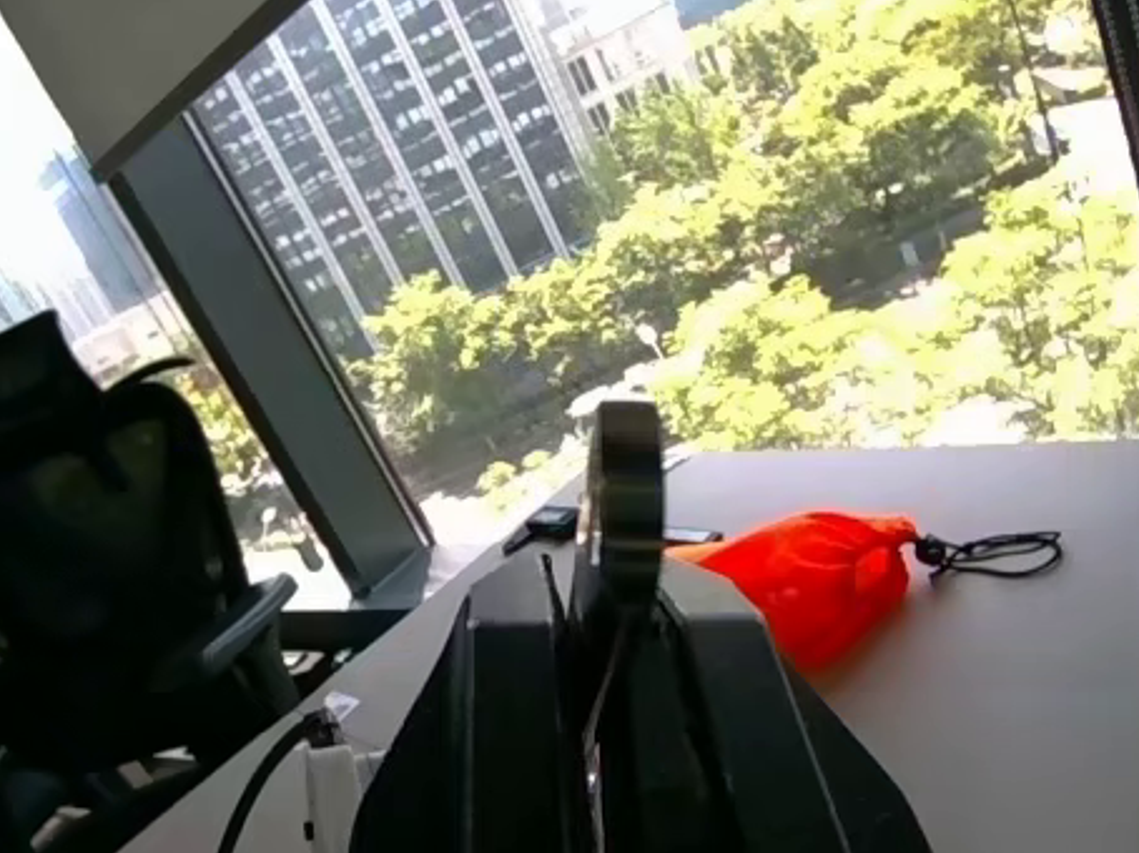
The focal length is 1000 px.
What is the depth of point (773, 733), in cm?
6.9
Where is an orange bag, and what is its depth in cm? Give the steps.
Location: (826, 573)
Opposite edges: (789, 521), (827, 663)
Size in pixels = sqrt((827 - 789)**2 + (663 - 521)**2) = 147 px
True size ~ 7.9 cm
Distance from the camera = focal length * true size / size in pixels = 1000 * 7.9 / 147 = 53.7 cm
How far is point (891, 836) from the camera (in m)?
0.064
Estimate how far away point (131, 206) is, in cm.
140.5
